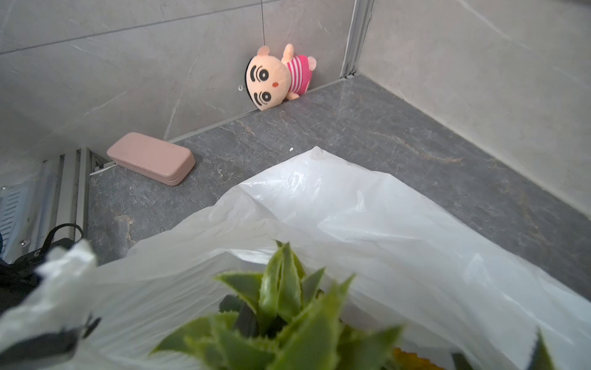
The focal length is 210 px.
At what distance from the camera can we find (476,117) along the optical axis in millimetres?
421

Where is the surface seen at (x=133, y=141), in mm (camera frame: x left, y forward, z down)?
(305, 417, -82)

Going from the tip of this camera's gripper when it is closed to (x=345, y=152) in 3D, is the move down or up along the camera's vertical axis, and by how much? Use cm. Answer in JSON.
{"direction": "up", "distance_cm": 11.3}

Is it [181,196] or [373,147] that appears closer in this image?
[181,196]

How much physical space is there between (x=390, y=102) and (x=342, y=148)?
0.678 feet

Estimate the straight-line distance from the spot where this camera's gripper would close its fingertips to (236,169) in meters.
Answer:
0.34

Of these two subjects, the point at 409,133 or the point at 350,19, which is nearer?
the point at 409,133

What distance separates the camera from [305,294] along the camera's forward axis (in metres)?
0.09

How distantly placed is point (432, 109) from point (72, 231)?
741 mm

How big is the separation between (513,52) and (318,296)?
0.52 m

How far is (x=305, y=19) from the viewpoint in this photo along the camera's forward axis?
501mm

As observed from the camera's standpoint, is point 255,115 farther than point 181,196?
Yes

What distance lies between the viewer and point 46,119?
15.24 inches

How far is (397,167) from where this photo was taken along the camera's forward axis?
1.283 feet

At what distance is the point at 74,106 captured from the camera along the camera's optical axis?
0.40 m

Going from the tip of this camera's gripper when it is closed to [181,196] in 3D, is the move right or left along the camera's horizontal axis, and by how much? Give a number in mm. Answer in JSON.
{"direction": "left", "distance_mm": 187}

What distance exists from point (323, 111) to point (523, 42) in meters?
0.34

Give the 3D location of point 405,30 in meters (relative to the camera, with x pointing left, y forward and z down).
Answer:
(-0.282, 0.482, -0.335)

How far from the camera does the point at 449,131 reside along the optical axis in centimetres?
44.2

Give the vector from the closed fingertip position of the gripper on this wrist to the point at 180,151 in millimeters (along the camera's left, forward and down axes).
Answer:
(202, 305, -112)

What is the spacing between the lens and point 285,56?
50.0 cm

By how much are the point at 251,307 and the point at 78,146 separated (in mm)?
568

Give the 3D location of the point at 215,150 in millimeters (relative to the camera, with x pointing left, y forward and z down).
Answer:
(148, 440, -69)

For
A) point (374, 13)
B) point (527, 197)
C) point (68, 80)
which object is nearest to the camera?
point (527, 197)

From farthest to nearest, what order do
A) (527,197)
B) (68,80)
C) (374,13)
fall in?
(374,13) → (68,80) → (527,197)

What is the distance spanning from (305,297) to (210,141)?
0.43 m

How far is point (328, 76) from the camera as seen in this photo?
636 millimetres
